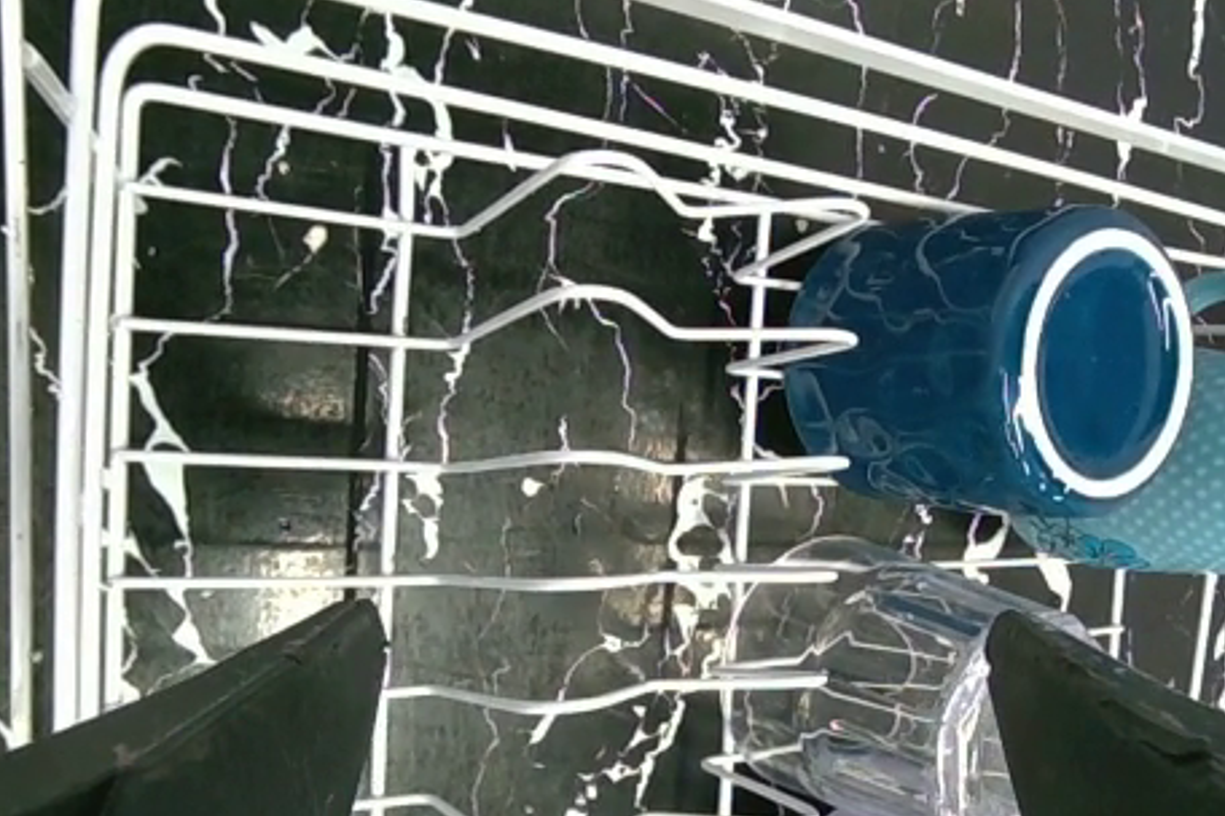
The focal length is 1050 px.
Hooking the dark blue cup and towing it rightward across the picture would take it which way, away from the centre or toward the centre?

Away from the centre

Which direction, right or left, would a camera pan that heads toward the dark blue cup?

Right

